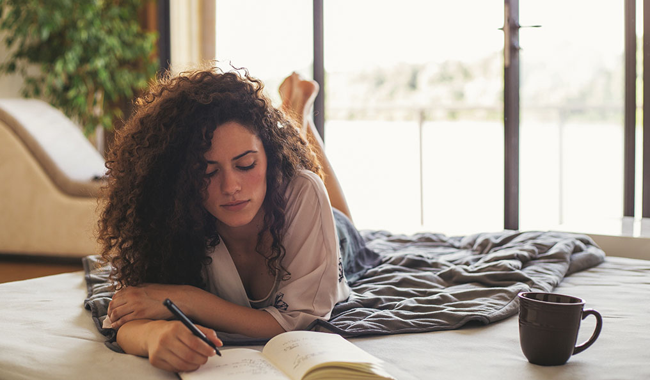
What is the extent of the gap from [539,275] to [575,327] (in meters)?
0.70

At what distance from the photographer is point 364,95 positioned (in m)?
5.81

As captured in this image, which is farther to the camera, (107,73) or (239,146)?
(107,73)

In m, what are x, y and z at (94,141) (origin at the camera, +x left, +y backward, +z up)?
(1.65, -4.50, 0.35)

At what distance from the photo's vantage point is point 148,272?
1.26 m

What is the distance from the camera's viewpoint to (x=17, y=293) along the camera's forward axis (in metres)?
1.61

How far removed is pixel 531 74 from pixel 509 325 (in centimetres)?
467

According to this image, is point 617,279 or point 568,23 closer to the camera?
point 617,279

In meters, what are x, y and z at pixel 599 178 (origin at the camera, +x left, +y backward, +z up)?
(-1.79, -4.12, 0.07)

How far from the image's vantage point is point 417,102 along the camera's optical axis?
6383mm

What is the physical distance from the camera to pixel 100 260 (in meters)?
1.54

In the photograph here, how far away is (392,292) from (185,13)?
10.3 ft

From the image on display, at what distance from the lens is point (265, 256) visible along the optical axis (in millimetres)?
1333

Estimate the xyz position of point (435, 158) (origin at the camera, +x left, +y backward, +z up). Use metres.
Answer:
(-0.77, -4.39, 0.22)

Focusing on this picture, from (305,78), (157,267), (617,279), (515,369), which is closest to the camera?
(515,369)

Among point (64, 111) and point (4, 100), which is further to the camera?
point (64, 111)

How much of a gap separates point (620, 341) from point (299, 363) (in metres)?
0.62

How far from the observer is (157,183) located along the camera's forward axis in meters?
1.24

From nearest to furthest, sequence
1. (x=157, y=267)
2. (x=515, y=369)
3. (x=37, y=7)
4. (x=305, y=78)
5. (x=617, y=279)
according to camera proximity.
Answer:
(x=515, y=369) < (x=157, y=267) < (x=617, y=279) < (x=305, y=78) < (x=37, y=7)

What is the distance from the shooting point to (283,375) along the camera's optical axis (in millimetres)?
966

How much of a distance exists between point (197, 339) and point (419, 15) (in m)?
3.74

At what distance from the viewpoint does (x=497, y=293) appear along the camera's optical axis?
1519 millimetres

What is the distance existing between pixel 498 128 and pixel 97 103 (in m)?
2.82
